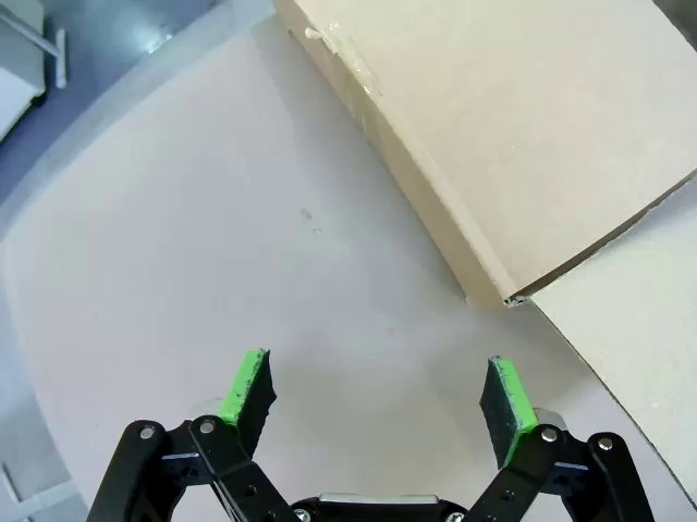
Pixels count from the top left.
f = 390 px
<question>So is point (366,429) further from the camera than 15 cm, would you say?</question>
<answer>yes</answer>
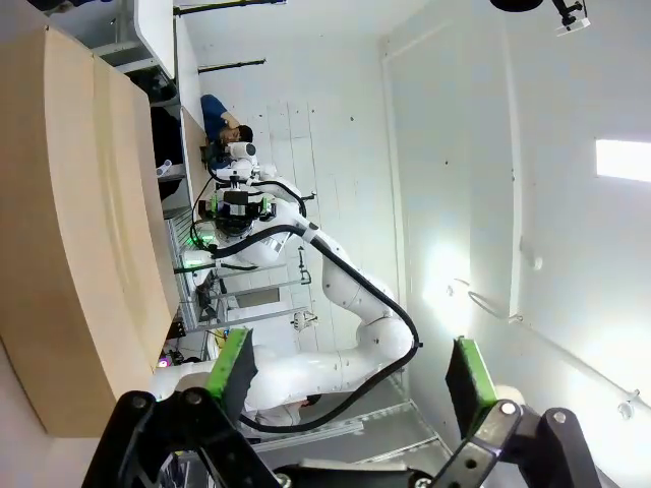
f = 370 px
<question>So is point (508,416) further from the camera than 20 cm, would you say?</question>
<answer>no</answer>
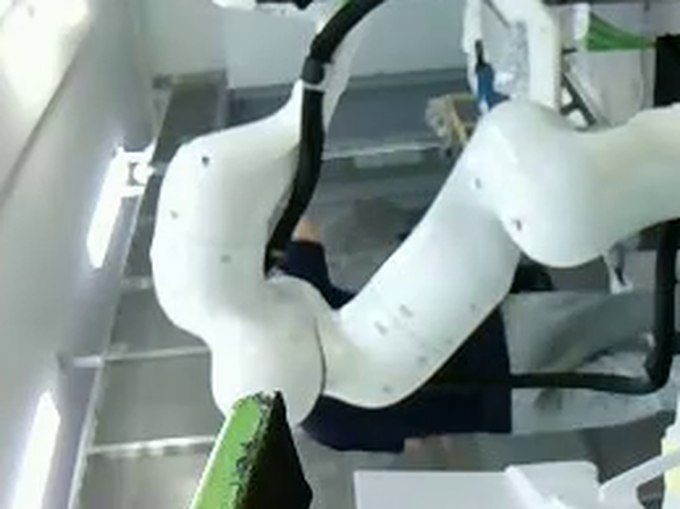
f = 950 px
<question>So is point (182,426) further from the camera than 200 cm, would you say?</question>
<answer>yes</answer>
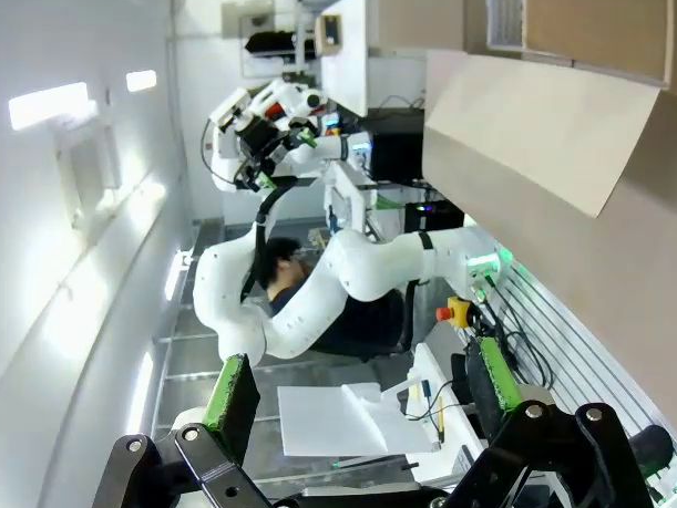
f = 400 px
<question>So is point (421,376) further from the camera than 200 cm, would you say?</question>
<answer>no</answer>
